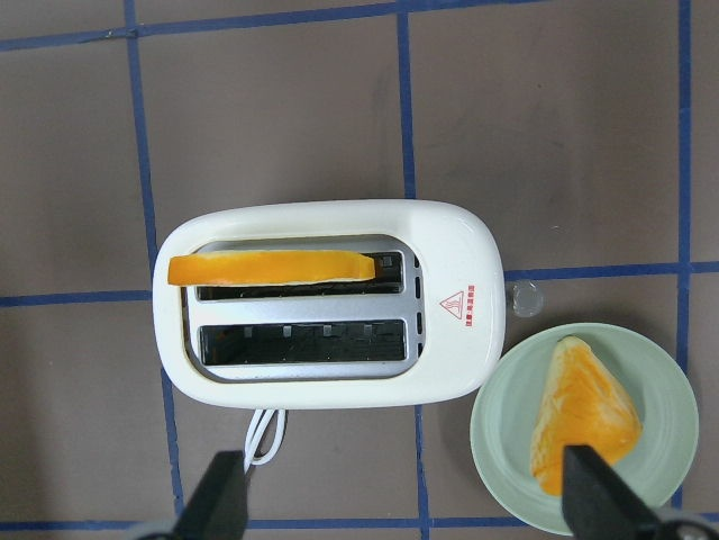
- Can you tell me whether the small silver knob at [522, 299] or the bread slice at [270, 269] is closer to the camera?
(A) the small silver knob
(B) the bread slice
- B
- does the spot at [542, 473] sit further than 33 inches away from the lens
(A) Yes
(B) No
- B
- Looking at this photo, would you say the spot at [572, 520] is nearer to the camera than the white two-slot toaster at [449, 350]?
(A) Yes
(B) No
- A
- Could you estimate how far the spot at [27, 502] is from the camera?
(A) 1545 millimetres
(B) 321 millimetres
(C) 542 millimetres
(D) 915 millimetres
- C
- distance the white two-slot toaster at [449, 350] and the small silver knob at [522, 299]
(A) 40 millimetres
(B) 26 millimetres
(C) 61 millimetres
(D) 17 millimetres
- C
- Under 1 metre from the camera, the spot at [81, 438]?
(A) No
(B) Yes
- B
